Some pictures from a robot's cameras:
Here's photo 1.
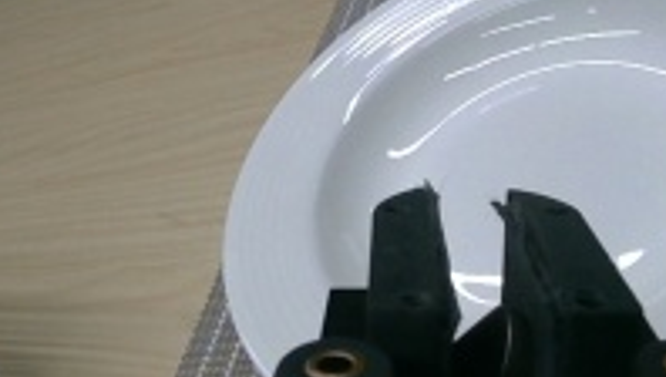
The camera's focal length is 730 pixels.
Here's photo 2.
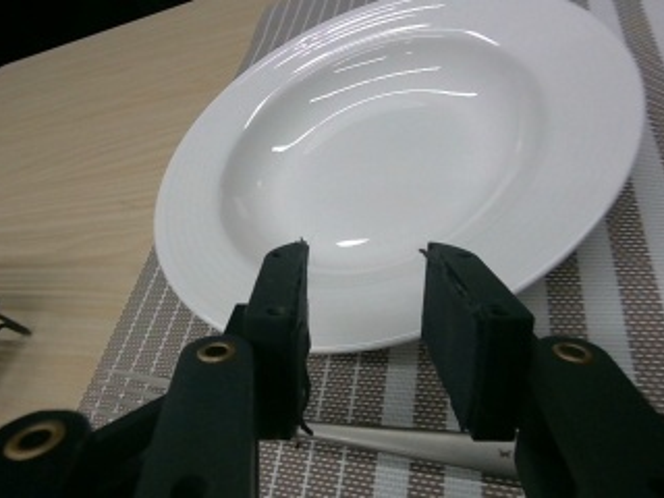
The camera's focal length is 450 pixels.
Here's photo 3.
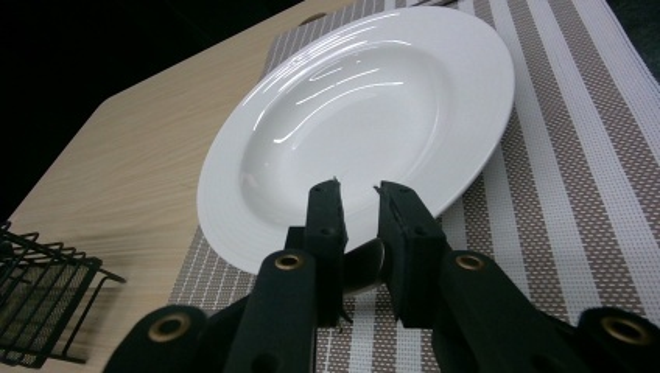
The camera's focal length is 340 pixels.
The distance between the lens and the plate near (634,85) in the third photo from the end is 245mm.
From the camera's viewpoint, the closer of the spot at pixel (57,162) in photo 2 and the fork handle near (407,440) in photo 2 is the fork handle near (407,440) in photo 2.
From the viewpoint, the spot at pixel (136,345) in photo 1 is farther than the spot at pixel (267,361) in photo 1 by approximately 90mm.
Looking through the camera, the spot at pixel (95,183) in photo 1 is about 401mm away.
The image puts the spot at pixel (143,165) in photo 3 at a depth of 410mm.
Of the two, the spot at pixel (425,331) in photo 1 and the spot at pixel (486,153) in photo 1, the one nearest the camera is the spot at pixel (425,331) in photo 1.
